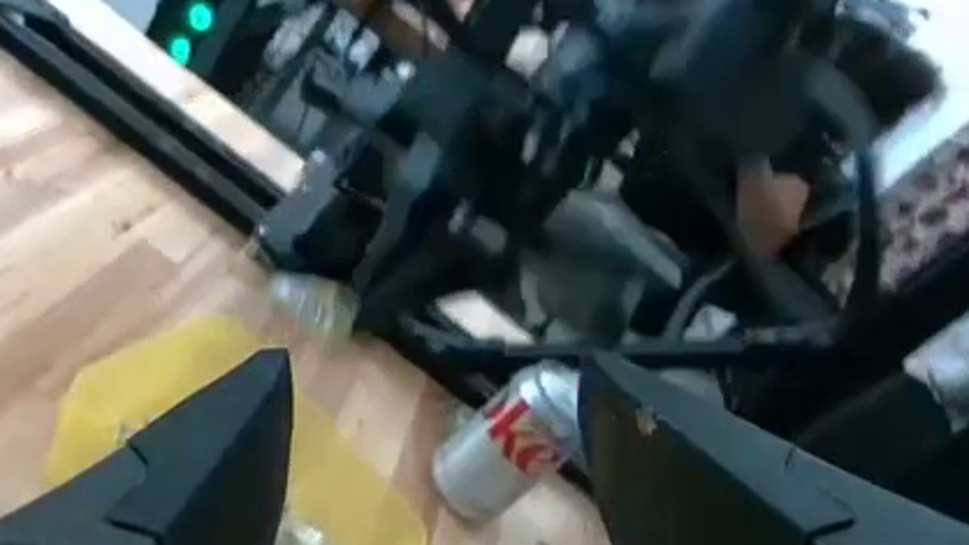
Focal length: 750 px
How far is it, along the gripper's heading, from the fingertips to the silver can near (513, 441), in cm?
Approximately 34.3 cm.

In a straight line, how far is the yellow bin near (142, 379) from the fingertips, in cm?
The yellow bin near (142, 379) is 35.2 cm away.

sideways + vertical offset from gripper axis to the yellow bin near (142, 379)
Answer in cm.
The gripper should go 14.4 cm left and 15.5 cm down.

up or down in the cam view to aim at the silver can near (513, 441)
It's down.

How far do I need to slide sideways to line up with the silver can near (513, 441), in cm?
About 8.3 cm right, I think.

